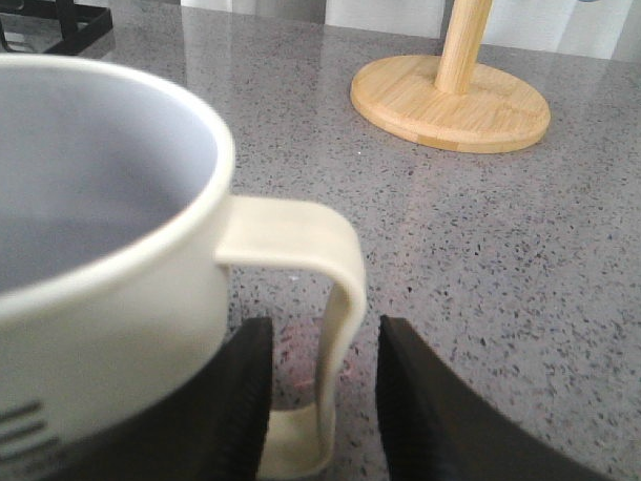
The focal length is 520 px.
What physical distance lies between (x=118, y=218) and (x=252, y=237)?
0.177 ft

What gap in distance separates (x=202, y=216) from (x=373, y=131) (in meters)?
0.25

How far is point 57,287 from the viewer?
0.199ft

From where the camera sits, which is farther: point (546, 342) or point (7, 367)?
point (546, 342)

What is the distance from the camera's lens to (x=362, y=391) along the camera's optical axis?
169 mm

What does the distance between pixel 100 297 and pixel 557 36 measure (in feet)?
1.65

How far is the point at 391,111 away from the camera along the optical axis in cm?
31.4

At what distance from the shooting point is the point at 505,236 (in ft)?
0.80

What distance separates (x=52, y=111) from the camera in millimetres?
115

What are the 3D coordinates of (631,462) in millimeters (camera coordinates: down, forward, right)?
(67, 159, 94)

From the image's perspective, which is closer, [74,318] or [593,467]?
[74,318]

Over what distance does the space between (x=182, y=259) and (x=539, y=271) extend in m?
0.19

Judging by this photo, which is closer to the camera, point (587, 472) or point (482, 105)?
point (587, 472)

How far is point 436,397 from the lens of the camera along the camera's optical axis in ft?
0.27

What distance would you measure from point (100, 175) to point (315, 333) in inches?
3.72

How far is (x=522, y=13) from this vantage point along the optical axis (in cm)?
45.6

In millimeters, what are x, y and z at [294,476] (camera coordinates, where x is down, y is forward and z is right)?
(63, 140, -7)

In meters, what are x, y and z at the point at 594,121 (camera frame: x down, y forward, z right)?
(-0.082, 0.358, 0.189)

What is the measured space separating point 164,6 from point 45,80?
1.346 ft

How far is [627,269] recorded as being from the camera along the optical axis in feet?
0.76

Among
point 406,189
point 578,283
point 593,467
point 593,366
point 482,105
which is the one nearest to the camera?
point 593,467

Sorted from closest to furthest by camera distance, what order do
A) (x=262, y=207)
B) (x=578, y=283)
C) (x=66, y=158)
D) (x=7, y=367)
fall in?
(x=7, y=367) → (x=262, y=207) → (x=66, y=158) → (x=578, y=283)

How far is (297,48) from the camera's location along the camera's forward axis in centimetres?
41.7
